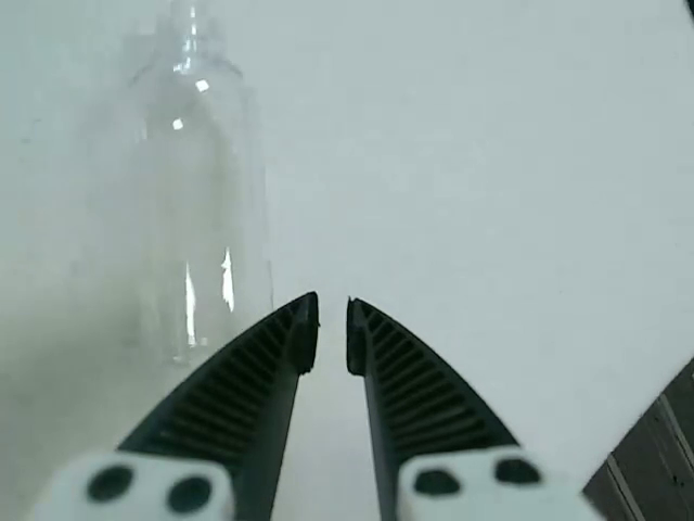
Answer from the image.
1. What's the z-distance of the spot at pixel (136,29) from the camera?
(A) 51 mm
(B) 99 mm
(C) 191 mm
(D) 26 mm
(C)
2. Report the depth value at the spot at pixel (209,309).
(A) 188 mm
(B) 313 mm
(A)
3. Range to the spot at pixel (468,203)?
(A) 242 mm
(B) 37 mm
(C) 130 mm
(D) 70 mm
(A)
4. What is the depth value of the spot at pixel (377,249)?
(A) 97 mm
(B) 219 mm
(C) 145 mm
(B)
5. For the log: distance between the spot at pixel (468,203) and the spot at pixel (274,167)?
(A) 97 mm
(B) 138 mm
(A)
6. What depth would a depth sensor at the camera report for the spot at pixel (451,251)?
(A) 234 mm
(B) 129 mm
(A)
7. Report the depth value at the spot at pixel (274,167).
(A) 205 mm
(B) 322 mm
(A)
